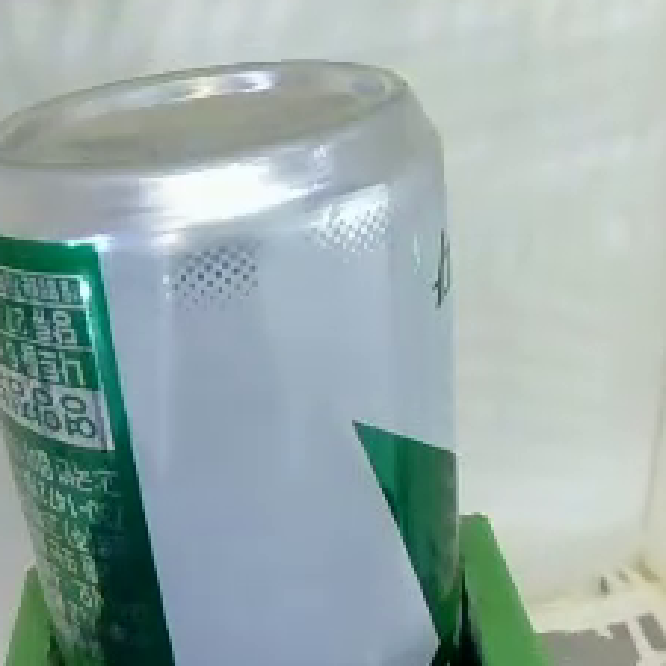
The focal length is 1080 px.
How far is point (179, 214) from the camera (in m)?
0.092
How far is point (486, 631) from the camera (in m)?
0.119
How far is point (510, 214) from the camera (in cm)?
27.8
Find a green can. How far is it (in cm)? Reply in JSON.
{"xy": [208, 481], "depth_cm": 10.0}
